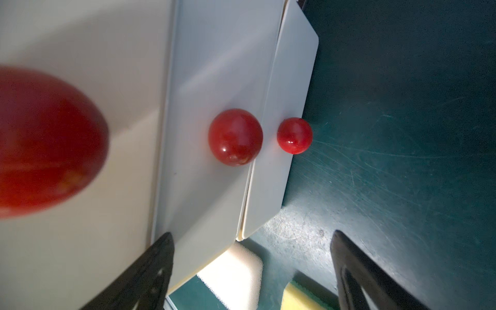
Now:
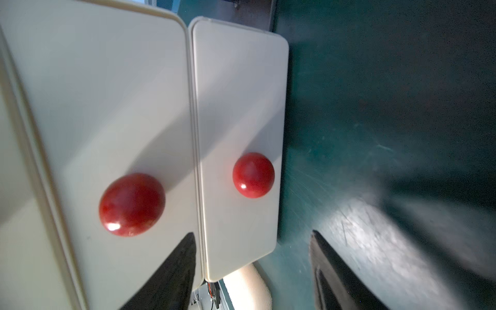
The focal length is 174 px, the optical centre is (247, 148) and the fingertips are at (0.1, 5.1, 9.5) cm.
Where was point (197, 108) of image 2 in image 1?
[272, 68]
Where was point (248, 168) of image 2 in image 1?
[295, 128]
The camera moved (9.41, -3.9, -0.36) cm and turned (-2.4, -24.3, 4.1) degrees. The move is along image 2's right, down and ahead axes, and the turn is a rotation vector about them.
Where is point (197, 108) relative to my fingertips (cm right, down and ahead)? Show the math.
In image 1: (272, 68)
Lens distortion: small
With the camera's turn undone = (272, 68) rotated by (2.4, 24.3, -4.1) degrees = (352, 40)
Shift in x = 352 - 197 = 155 px
Pixels from centre = 352 - 247 = 105 px
Depth = (focal length × move right - pixels from centre × move ahead) / shift = (174 × 9.41 - 105 × (-0.36)) / 155 = (1637.34 - (-37.8)) / 155 = 1675.14 / 155 = 10.8 cm
Right of the camera ≈ -3.2 cm
Down from the camera ≈ -2.3 cm
From the fingertips = (right, down, depth) - fingertips = (-3.2, -2.3, 10.8) - (0.1, 5.1, 9.5) = (-3.3, -7.4, 1.3) cm
Would the fingertips close on that exact spot? no
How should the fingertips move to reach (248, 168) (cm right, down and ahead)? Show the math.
In image 1: (295, 128)
Lens distortion: small
With the camera's turn undone = (295, 128) rotated by (2.4, 24.3, -4.1) degrees = (390, 107)
Shift in x = 390 - 248 = 142 px
Pixels from centre = 390 - 247 = 143 px
Depth = (focal length × move right - pixels from centre × move ahead) / shift = (174 × 9.41 - 143 × (-0.36)) / 142 = (1637.34 - (-51.48)) / 142 = 1688.82 / 142 = 11.9 cm
Right of the camera = (x - centre x) × depth / focal length = (248 - 247) × 11.9 / 174 = 0.1 cm
Down from the camera = (y - centre y) × depth / focal length = (168 - 148) × 11.9 / 174 = 1.4 cm
From the fingertips = (right, down, depth) - fingertips = (0.1, 1.4, 11.9) - (0.1, 5.1, 9.5) = (0.0, -3.7, 2.4) cm
Would the fingertips close on that exact spot? no
